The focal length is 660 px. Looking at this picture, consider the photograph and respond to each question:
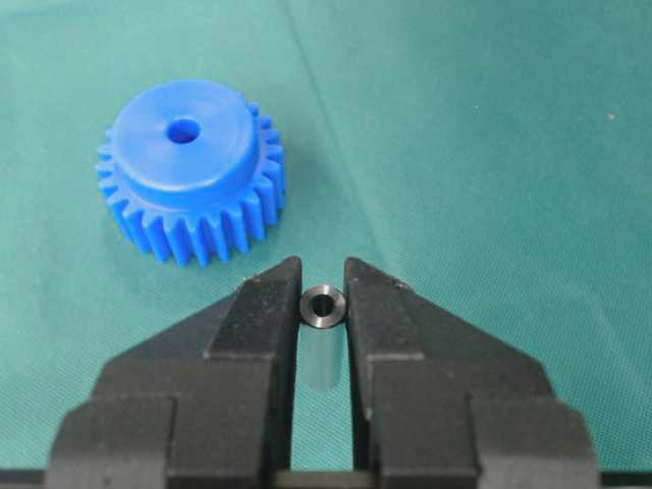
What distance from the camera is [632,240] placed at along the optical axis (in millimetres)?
296

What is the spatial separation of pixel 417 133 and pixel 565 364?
0.430 feet

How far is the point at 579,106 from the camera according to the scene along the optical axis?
0.337 metres

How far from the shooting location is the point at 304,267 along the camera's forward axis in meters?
0.289

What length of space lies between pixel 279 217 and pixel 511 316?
0.111 meters

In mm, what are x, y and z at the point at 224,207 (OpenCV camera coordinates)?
(-40, -19, 270)

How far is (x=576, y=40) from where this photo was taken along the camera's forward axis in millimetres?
361

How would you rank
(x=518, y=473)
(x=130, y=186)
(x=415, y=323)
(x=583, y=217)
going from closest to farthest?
(x=518, y=473) < (x=415, y=323) < (x=130, y=186) < (x=583, y=217)

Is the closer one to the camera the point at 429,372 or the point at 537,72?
the point at 429,372

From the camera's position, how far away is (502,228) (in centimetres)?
29.9

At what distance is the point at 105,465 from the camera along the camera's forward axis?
7.8 cm

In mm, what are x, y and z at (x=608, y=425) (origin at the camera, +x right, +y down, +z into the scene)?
(110, 66, 254)

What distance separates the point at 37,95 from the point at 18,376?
0.154 m

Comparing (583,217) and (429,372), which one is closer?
(429,372)

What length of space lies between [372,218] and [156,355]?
0.215m

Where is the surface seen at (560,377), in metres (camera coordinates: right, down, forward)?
(0.095, 0.049, 0.264)

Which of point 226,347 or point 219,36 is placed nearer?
point 226,347

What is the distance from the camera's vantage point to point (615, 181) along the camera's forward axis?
1.026 feet

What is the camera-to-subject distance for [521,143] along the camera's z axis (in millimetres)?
325

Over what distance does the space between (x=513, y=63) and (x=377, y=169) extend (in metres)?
0.104

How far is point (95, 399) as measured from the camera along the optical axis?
82mm

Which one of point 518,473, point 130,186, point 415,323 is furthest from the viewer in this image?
point 130,186
